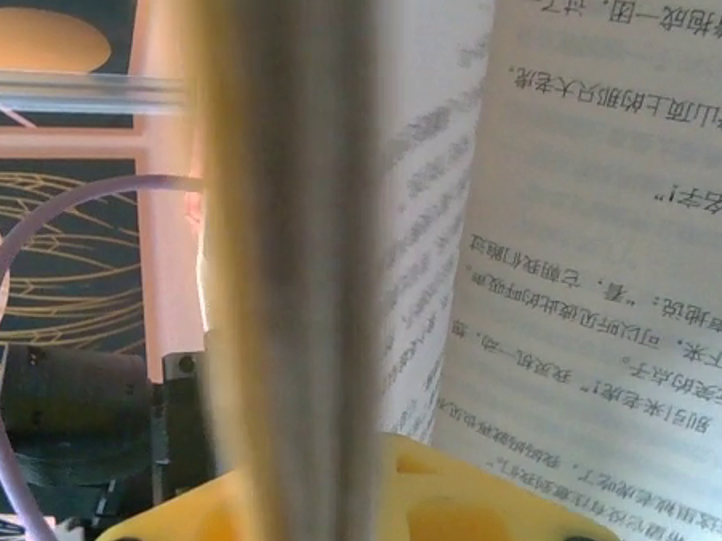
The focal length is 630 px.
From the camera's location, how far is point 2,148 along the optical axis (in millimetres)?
806

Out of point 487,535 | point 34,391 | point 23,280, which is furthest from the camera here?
point 23,280

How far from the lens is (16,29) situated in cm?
70.7

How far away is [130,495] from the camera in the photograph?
0.285 m

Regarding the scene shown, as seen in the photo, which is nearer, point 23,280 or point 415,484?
point 415,484

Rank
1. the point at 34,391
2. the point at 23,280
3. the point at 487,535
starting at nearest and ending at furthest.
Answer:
1. the point at 487,535
2. the point at 34,391
3. the point at 23,280

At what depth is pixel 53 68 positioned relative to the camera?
0.800 metres

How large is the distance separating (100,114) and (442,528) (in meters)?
0.911

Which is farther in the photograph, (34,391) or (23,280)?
(23,280)

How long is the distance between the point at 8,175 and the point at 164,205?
202 millimetres

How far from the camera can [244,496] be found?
7.1 cm

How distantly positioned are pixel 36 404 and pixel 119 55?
668mm

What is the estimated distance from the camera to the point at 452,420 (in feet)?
0.590

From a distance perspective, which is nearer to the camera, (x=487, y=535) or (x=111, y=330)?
(x=487, y=535)

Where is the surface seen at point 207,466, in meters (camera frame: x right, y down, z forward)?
(-0.052, 0.066, 0.215)

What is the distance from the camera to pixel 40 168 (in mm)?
821

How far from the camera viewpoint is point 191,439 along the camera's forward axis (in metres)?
0.214

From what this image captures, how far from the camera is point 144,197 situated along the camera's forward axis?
0.865m

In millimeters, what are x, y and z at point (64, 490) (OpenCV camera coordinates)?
(-123, 91, 262)

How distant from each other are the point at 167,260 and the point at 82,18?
1.060 ft

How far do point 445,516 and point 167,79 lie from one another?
903 millimetres

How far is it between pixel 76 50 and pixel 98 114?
0.110 meters

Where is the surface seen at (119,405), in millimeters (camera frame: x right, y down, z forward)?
(-101, 56, 263)
